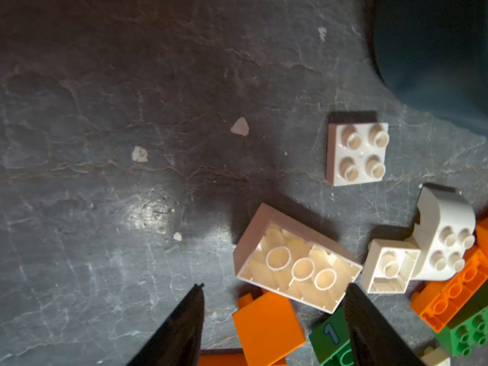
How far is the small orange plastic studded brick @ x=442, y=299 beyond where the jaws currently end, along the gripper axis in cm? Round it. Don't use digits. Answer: five centimetres
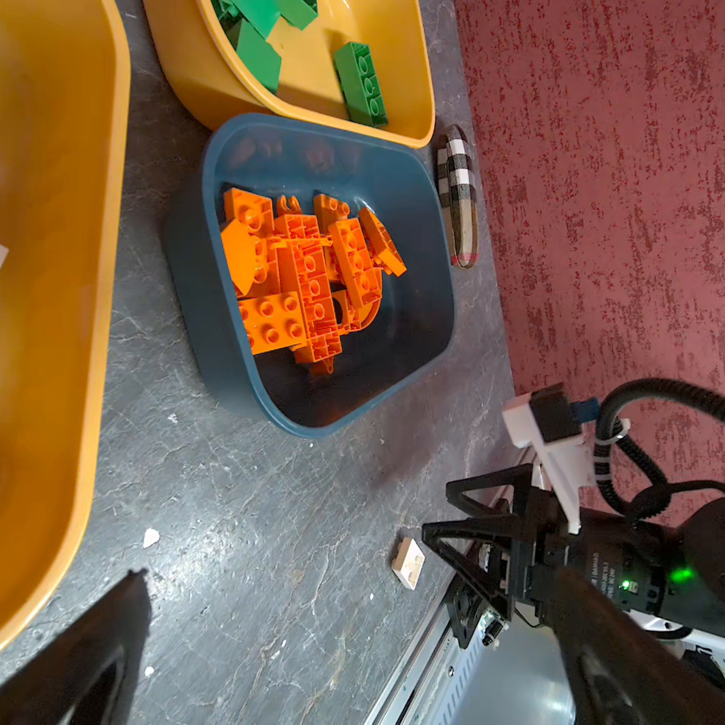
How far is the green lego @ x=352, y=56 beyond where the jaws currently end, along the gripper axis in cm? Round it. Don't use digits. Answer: thirty-six centimetres
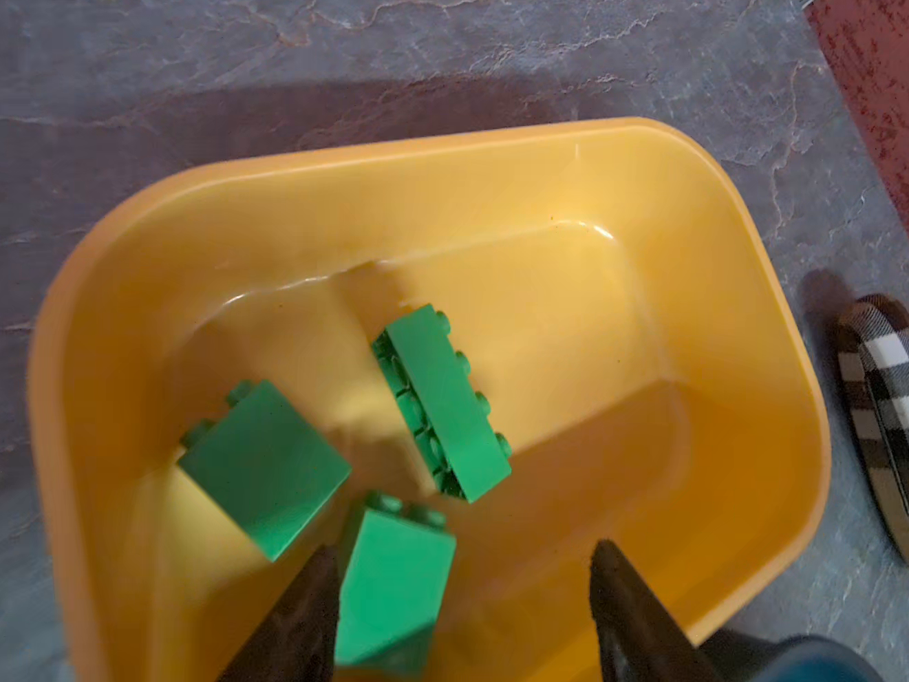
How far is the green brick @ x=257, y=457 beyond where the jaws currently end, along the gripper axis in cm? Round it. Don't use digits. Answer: four centimetres
